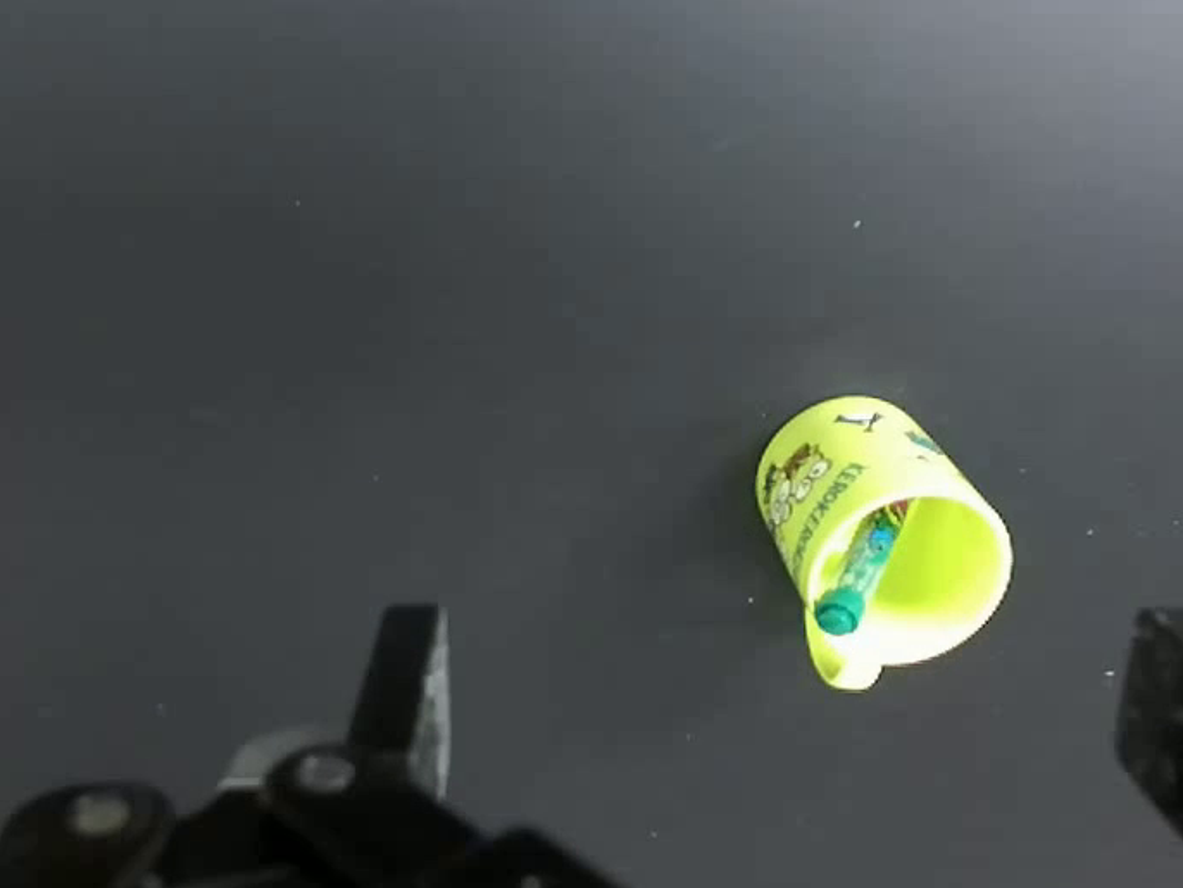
- breadth of the upright yellow mug: 0.081 m.
- estimated depth of the upright yellow mug: 0.564 m.
- the black table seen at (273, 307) camera depth: 0.537 m.
- object length the upright yellow mug: 0.124 m.
- the green-ended marker range from camera: 0.526 m.
- real distance the black table to the upright yellow mug seen at (932, 564): 0.309 m.
